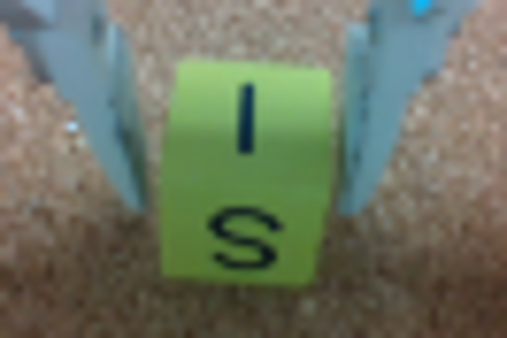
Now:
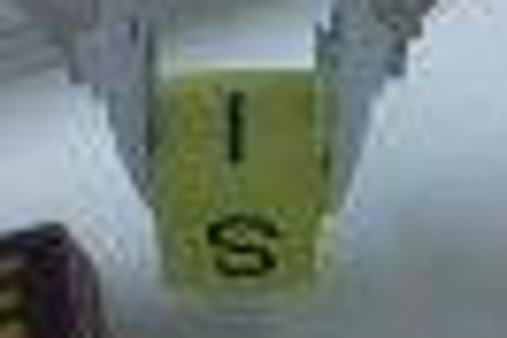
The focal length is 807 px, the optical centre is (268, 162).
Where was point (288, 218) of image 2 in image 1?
moved
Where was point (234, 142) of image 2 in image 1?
moved
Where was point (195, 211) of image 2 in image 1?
moved
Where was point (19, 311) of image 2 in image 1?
out of view
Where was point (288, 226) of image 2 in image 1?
moved
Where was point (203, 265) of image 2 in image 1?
moved
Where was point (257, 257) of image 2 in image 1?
moved
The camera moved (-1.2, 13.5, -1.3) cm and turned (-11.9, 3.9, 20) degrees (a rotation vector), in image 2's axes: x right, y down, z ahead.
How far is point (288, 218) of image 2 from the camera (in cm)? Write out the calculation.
Match in image 1: it moved, so can't triangulate
Estimated depth ≈ 18.3 cm
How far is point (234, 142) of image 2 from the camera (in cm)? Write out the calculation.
Match in image 1: it moved, so can't triangulate
Estimated depth ≈ 17.7 cm
